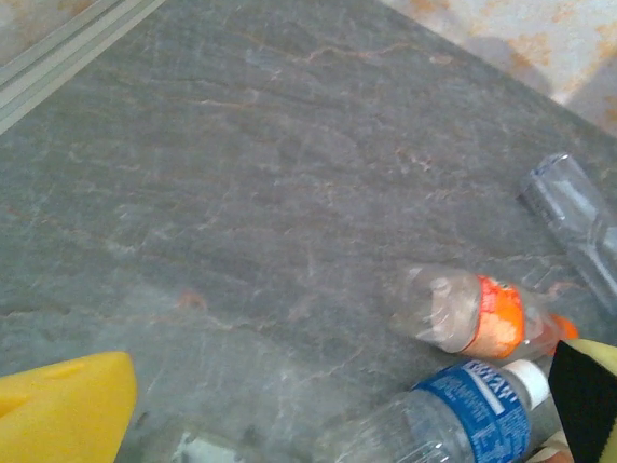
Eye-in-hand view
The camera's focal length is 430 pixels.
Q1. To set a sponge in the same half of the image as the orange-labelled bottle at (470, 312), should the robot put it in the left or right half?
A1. right

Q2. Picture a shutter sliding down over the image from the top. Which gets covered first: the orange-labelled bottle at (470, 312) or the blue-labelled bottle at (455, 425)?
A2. the orange-labelled bottle

